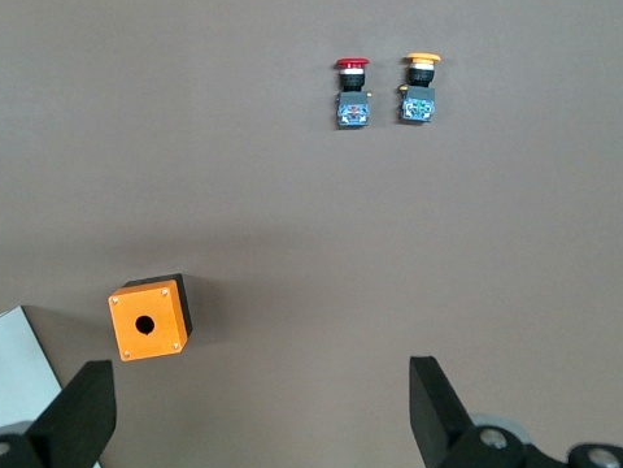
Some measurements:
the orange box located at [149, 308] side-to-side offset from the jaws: Left by 0.150 m
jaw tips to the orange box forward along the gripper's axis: 0.393 m
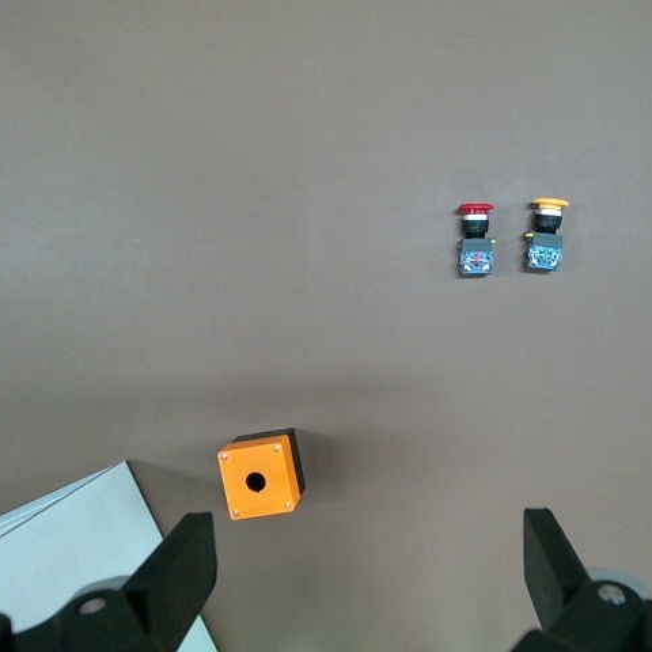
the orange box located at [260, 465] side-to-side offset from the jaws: Left by 0.140 m
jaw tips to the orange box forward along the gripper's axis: 0.390 m
